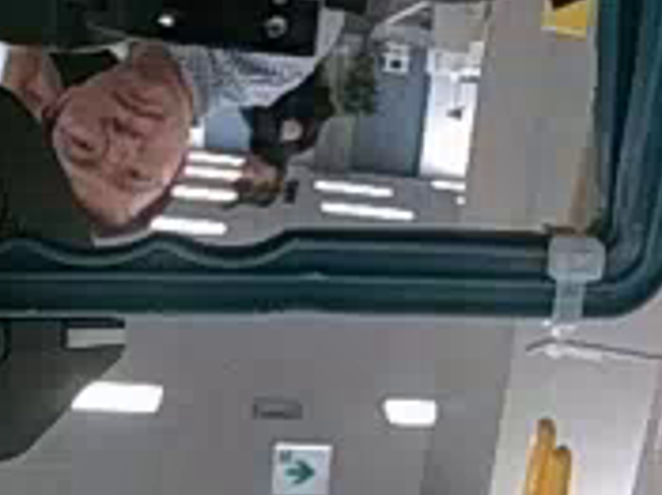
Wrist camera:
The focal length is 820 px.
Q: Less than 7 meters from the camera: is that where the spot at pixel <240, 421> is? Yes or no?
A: Yes
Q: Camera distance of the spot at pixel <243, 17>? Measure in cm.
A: The depth is 20.9 centimeters.
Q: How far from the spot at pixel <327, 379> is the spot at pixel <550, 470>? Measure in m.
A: 3.390 meters or so.
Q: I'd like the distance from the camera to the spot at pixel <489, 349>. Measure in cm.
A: 236.5 centimeters.
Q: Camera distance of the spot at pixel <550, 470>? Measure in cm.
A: Approximately 40.2 centimeters.
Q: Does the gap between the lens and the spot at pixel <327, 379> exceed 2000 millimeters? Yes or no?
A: Yes
